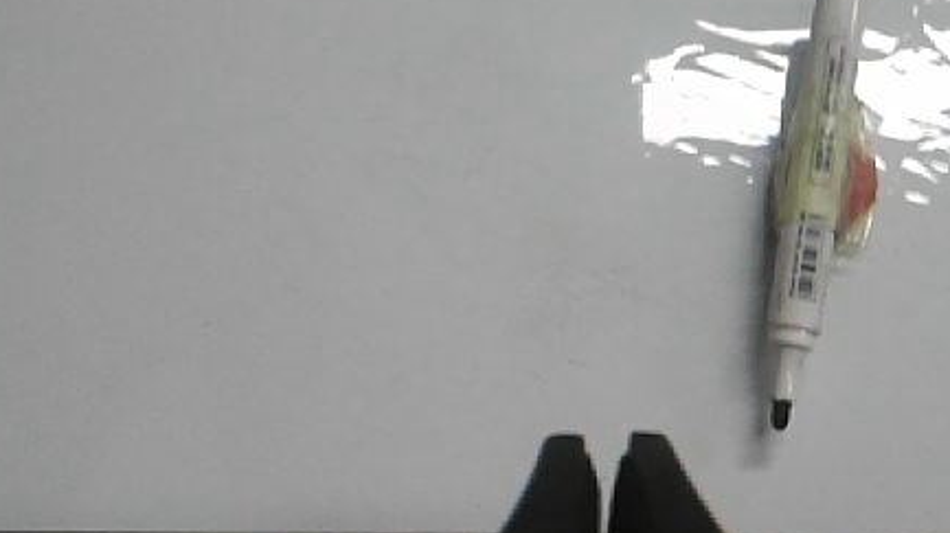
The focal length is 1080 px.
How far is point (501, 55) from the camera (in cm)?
34.2
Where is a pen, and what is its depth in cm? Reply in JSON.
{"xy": [826, 169], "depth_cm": 30.3}
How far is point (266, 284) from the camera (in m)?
0.313
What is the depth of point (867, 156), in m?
0.320
